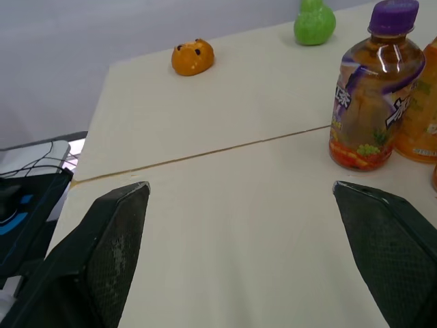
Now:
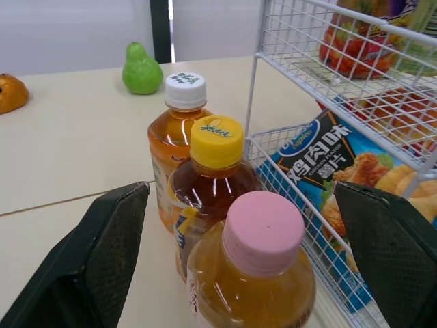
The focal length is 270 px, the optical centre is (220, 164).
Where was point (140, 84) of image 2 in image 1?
[315, 34]
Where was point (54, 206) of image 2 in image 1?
[283, 139]
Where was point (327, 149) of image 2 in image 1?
out of view
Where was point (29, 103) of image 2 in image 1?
[216, 63]
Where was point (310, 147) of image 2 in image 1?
out of view
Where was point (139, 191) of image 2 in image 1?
on the gripper
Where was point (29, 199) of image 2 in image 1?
[259, 134]
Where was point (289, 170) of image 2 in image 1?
out of view
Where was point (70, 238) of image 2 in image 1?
on the gripper
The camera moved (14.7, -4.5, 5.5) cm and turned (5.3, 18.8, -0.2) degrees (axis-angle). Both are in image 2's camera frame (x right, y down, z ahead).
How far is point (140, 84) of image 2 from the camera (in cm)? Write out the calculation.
Match in image 1: (315, 34)
Lens distortion: small
With the camera's turn undone = (315, 34) rotated by (-5.3, -18.8, 0.2) degrees = (221, 70)
Shift in x = 221 − 140 = 81 px
Pixels from centre = 221 − 220 = 1 px
Depth = (focal length × move right − pixels from centre × move ahead) / shift = (270 × 14.7 − 1 × 5.5) / 81 = (3969 − 5.5) / 81 = 3963.5 / 81 = 48.9 cm
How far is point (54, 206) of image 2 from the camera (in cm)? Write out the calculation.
Match in image 1: (283, 139)
Lens distortion: small
With the camera's turn undone = (283, 139) rotated by (-5.3, -18.8, 0.2) degrees = (193, 165)
Shift in x = 193 − 54 = 139 px
Pixels from centre = 193 − 220 = -27 px
Depth = (focal length × move right − pixels from centre × move ahead) / shift = (270 × 14.7 − (-27) × 5.5) / 139 = (3969 − (-148.5)) / 139 = 4117.5 / 139 = 29.6 cm
